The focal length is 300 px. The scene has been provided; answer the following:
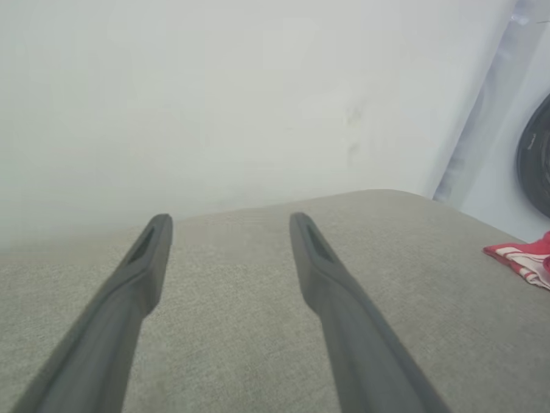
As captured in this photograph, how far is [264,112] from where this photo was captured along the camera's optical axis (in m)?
0.56

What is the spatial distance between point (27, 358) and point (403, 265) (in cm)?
33.1

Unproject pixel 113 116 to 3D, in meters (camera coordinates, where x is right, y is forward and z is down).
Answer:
(-0.239, 0.413, -0.135)

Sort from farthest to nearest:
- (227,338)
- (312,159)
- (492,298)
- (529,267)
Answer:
(312,159)
(529,267)
(492,298)
(227,338)

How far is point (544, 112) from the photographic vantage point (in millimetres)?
834

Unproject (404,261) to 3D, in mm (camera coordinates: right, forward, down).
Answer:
(139, 337, 58)

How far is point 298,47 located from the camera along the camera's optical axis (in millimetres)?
545

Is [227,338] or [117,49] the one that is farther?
[117,49]

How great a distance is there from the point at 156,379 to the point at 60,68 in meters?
0.40

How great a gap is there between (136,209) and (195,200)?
0.362ft

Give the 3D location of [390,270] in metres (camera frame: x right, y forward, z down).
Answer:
(0.116, 0.316, 0.065)

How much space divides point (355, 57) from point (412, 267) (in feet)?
1.58

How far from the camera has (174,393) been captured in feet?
0.54

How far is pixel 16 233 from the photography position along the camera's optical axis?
402mm

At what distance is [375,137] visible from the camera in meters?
0.78

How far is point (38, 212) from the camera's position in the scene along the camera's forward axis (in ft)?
1.34

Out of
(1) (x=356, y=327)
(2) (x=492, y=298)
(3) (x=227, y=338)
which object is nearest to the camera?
(1) (x=356, y=327)

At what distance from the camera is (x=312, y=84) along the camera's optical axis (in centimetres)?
59.8

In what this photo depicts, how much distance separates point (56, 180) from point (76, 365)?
458 mm

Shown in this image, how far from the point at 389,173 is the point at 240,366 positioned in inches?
31.45

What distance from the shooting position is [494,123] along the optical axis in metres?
0.90

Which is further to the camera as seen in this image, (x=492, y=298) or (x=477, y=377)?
(x=492, y=298)

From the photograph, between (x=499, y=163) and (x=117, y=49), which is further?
(x=499, y=163)
